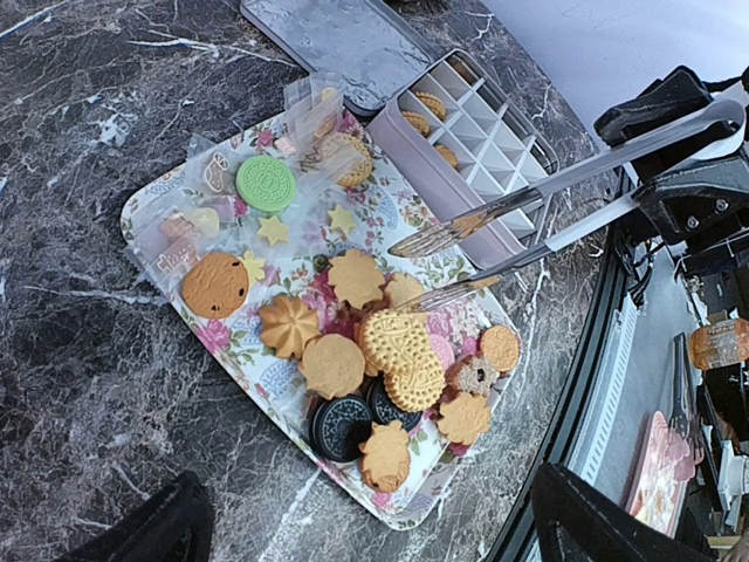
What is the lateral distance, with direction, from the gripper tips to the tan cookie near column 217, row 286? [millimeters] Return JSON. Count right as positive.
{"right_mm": -93}
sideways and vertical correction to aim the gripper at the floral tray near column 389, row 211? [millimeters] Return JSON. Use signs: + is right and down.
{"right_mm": 17, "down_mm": -6}
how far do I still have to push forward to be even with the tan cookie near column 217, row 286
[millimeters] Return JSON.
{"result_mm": 151}
